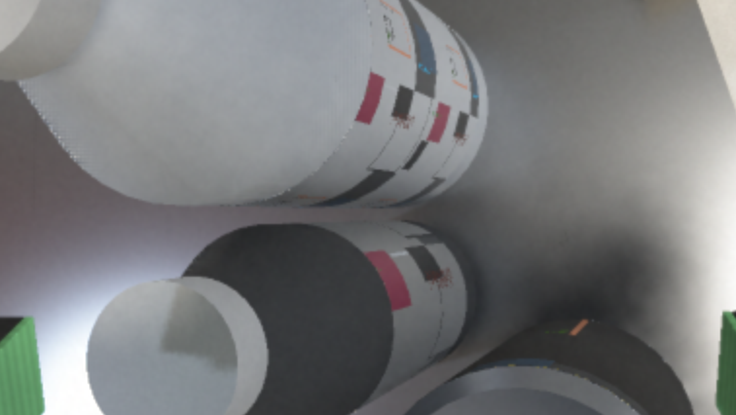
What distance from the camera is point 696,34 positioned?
1.023 feet

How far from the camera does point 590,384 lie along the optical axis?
0.217 metres

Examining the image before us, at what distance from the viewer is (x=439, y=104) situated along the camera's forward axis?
27.1cm

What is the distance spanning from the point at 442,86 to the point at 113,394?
0.405 feet

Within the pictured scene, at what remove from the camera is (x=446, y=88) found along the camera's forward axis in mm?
277

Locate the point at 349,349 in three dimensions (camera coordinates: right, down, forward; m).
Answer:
(-0.004, 0.030, 0.221)

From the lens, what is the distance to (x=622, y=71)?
1.045 ft

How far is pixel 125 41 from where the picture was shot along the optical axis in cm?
16.4

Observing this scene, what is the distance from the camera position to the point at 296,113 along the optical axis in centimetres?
19.3

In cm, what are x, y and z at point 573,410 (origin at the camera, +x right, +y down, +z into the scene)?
(4.3, 4.2, 21.4)

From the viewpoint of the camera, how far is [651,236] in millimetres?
316

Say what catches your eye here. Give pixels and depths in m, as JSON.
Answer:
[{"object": "bottle", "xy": [279, 330], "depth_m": 0.205}, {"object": "can", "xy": [559, 402], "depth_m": 0.215}]
